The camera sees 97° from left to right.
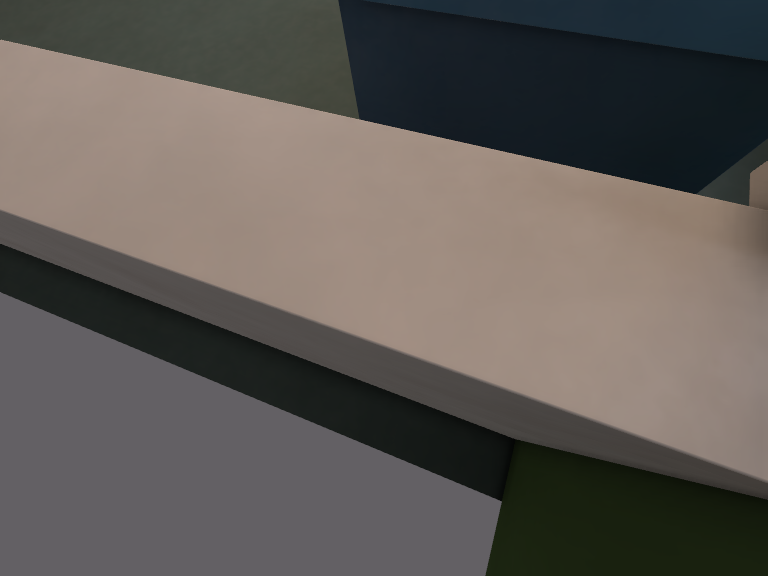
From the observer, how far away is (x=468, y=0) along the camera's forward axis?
0.39 m

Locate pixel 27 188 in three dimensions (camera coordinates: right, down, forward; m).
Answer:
(-0.312, -0.087, 0.296)

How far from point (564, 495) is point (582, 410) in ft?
1.39

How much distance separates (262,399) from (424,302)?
0.81 meters

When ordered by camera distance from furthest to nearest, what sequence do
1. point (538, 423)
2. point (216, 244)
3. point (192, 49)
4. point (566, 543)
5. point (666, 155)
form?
point (192, 49)
point (666, 155)
point (566, 543)
point (538, 423)
point (216, 244)

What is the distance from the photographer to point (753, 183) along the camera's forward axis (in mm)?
261

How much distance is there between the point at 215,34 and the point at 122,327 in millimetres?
1281

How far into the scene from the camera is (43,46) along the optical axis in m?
1.51

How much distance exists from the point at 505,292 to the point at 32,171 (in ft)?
1.37

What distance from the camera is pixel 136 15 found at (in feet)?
5.06

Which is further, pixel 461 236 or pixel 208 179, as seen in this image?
pixel 208 179

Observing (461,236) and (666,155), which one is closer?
(461,236)

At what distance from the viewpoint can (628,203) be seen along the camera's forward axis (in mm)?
247

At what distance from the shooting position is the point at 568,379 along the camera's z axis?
0.683 ft

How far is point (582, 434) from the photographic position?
0.27 meters

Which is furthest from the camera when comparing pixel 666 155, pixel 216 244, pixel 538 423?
pixel 666 155

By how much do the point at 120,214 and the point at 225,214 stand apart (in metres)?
0.09

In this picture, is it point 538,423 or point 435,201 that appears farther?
point 538,423

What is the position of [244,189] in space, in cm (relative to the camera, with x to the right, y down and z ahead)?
(-11.4, -8.1, 27.8)

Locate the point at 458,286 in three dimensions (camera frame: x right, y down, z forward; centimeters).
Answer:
(5.1, -0.1, 23.4)

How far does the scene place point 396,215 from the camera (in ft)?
0.85

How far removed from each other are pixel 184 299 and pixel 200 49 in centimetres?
147.6

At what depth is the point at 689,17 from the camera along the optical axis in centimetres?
33.5
